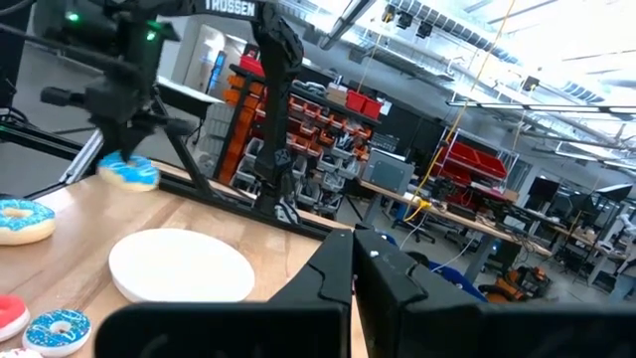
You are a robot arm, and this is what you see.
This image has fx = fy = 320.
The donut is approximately 50 mm in width.
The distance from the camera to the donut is 454 mm.
